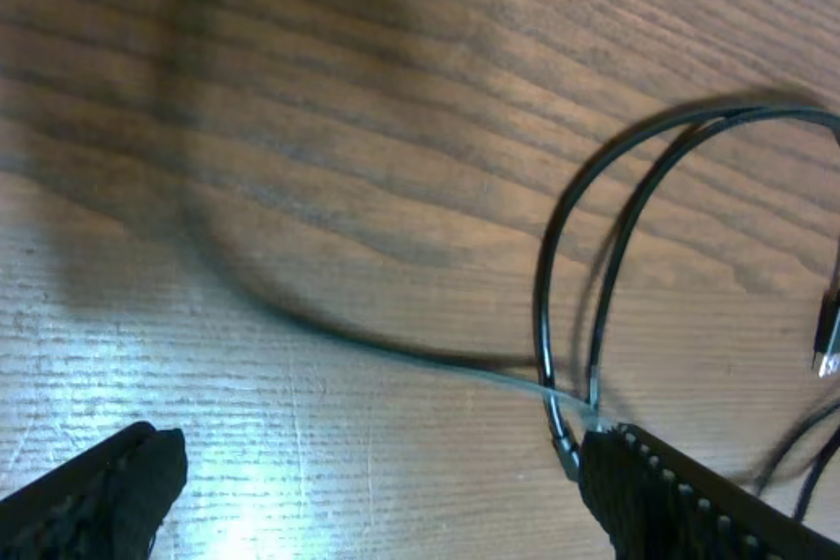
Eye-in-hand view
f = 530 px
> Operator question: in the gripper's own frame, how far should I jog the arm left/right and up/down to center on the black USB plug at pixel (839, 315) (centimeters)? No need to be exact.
right 22 cm, down 6 cm
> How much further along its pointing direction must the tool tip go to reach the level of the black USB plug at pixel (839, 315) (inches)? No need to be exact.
6 in
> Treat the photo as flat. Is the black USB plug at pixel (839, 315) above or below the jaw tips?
above
